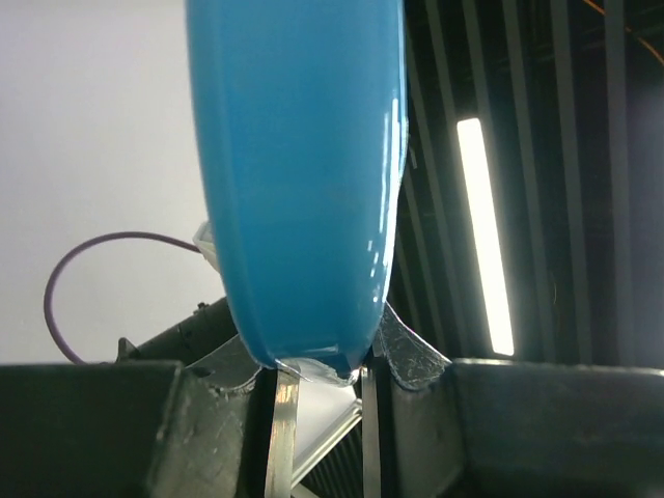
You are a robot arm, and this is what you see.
* **depth reading for point x=528, y=334:** 2.15 m.
* **farther one between point x=379, y=271 and point x=166, y=353:** Point x=166, y=353.
* **point x=253, y=128 distance to camera:** 0.06 m.
* **depth order point x=618, y=337 vs point x=419, y=263 - farther:** Point x=419, y=263.
* **real distance point x=618, y=337 to point x=602, y=154:** 0.83 m.
* **lens-to-point x=602, y=154 distance:** 1.57 m.
* **Euclidean point x=528, y=334–point x=419, y=263:** 0.76 m.
